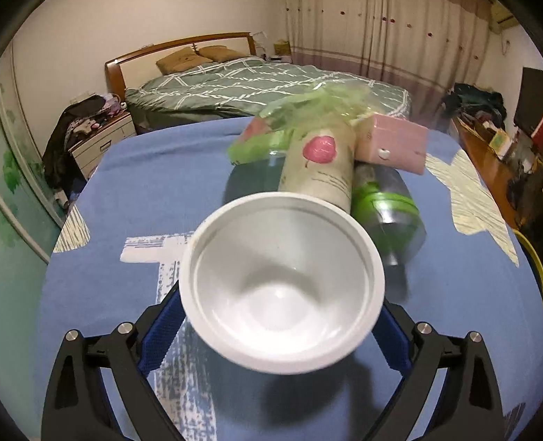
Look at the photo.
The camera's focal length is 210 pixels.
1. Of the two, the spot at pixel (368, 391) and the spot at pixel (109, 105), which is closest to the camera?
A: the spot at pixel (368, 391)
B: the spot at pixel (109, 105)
A
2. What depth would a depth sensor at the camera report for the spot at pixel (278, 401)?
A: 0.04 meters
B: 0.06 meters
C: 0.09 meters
C
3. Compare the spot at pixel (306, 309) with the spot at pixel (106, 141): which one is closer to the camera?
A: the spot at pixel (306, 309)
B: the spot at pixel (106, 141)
A
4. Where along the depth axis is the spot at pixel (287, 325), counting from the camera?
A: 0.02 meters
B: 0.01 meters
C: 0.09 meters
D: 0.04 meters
C
